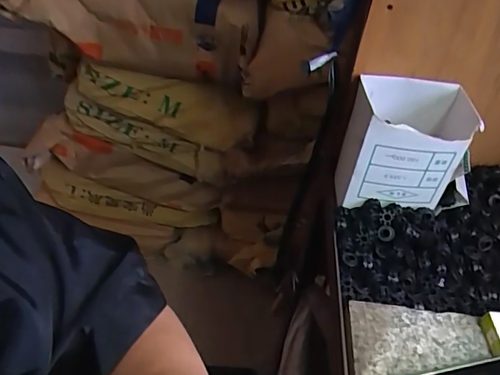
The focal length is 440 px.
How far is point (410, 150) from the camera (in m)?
0.478
